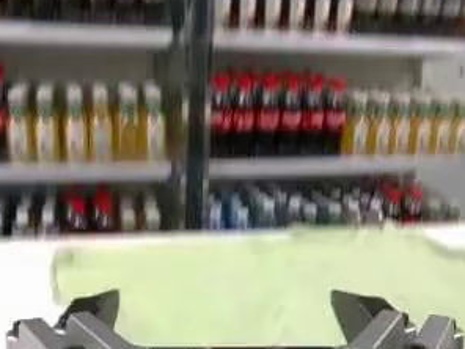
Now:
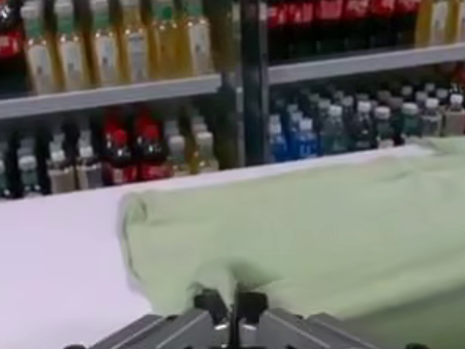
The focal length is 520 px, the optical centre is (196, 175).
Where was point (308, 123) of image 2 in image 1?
[245, 212]
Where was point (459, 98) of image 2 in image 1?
[378, 203]
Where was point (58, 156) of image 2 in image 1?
[23, 219]
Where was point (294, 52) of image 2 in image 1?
[236, 152]
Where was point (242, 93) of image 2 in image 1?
[186, 180]
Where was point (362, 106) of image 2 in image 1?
[293, 201]
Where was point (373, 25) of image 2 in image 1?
[304, 136]
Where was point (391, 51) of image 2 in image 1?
[319, 158]
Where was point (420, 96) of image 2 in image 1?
[346, 198]
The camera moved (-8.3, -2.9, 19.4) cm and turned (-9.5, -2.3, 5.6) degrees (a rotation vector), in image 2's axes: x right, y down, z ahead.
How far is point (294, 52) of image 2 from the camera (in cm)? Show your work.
Match in image 1: (236, 152)
Lens distortion: small
With the camera's turn undone = (236, 152) rotated by (9.5, 2.3, -5.6) degrees = (251, 59)
Shift in x = 251 - 294 = -43 px
Pixels from centre = 251 - 196 = 55 px
Depth = (focal length · move right - pixels from centre · move ahead) / shift = (520 · (-8.3) - 55 · 19.4) / (-43) = (-4316 - 1067) / (-43) = -5383 / (-43) = 125.2 cm
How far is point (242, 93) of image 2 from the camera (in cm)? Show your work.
Match in image 1: (186, 180)
Lens distortion: small
With the camera's turn undone = (186, 180) rotated by (9.5, 2.3, -5.6) degrees = (203, 93)
Shift in x = 203 - 242 = -39 px
Pixels from centre = 203 - 196 = 7 px
Depth = (focal length · move right - pixels from centre · move ahead) / shift = (520 · (-8.3) - 7 · 19.4) / (-39) = (-4316 - 135.8) / (-39) = -4451.8 / (-39) = 114.1 cm
